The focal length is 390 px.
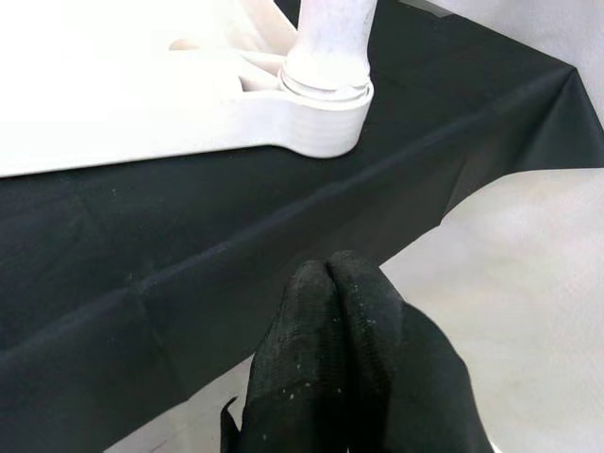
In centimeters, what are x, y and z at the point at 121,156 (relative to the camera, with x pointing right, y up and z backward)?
(-11.4, 4.4, -23.6)

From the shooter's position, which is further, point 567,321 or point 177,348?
point 567,321

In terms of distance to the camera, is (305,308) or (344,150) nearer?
(305,308)

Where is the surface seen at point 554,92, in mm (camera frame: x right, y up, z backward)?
(266, 145, -412)

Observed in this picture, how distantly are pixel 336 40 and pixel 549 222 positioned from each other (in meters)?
0.43

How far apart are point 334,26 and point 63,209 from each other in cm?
18.3

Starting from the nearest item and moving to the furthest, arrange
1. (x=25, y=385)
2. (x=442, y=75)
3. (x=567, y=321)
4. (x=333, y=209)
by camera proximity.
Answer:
(x=25, y=385), (x=333, y=209), (x=442, y=75), (x=567, y=321)

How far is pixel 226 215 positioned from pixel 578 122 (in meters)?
0.42

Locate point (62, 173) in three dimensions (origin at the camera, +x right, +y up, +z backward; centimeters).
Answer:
(-14.3, 3.2, -22.6)

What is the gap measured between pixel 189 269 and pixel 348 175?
120 millimetres

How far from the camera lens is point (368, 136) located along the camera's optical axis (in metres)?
0.29

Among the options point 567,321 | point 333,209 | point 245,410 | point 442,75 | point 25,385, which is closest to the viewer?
point 245,410

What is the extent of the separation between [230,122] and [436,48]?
0.28 metres

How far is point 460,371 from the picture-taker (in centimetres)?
6.1

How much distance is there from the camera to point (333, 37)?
0.23 metres

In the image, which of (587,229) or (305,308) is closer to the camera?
(305,308)

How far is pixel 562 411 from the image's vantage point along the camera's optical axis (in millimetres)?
623

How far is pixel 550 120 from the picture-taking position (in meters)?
0.44

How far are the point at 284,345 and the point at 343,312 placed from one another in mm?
13

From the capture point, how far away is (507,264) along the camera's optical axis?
1.926 feet

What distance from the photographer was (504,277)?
1.973 ft

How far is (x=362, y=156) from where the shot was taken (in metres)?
0.27

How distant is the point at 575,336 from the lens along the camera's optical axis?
55.2 cm
